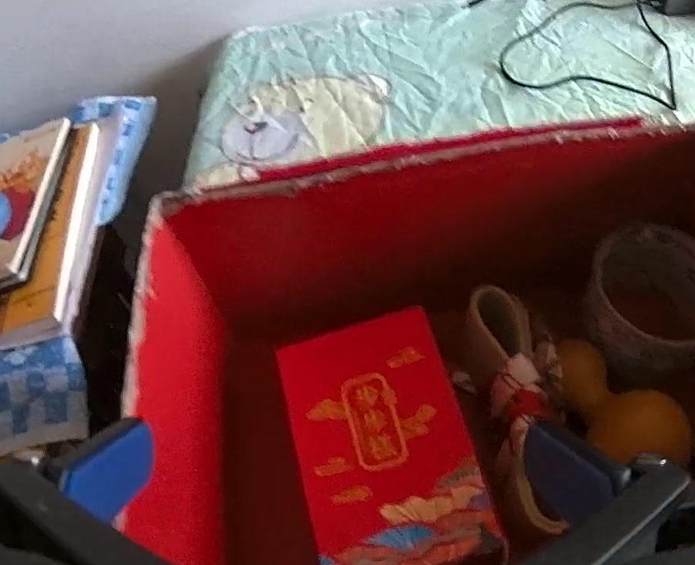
### Which is closest to the camera between the point at (668, 427) and the point at (441, 47)?
point at (668, 427)

### Which is closest to the camera between the point at (52, 212) and the point at (208, 235)?
point at (208, 235)

### Which is closest to the camera between the point at (206, 550) and the point at (245, 32)?
point at (206, 550)

### please estimate depth for the point at (444, 17)
In cm, please. No need to be exact. Leave out the unit.
56

### Distance of the point at (52, 212) relative to the point at (245, 32), in cm? No need to be exact. Leave out the unit.
30

